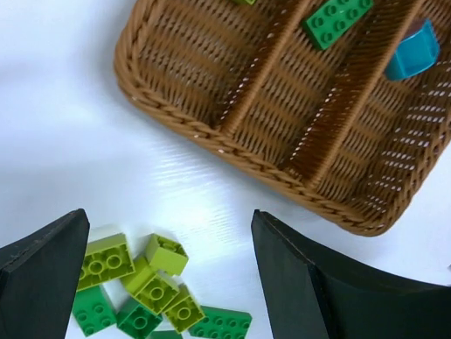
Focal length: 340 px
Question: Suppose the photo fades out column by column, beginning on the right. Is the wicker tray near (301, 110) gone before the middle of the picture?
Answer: yes

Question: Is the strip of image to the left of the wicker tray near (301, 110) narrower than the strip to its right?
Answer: no

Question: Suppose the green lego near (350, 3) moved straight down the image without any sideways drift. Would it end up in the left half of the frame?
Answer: no

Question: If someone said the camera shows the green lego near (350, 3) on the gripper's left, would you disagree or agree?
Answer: disagree

